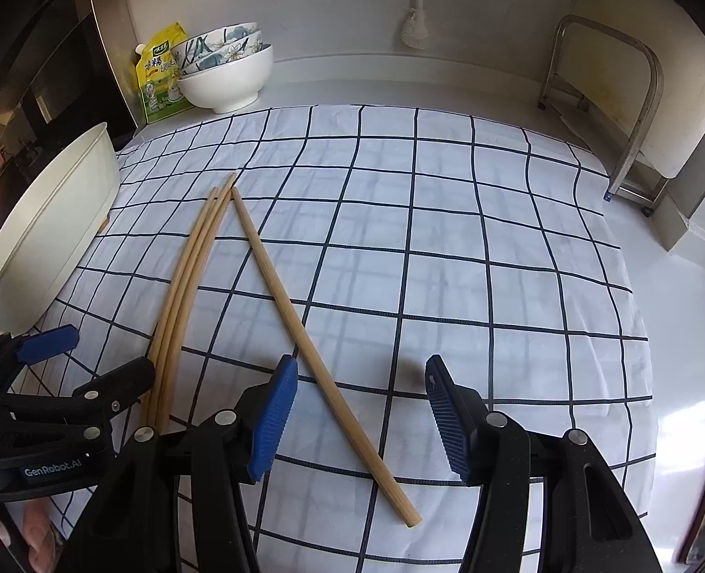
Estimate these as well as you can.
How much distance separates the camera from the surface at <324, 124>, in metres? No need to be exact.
About 0.22 m.

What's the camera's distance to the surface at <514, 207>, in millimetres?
About 175 mm.

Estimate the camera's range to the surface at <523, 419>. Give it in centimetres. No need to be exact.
About 10 cm.

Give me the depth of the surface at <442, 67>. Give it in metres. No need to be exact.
About 0.30 m.

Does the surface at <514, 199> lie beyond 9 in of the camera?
No.

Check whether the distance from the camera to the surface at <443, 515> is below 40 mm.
No.

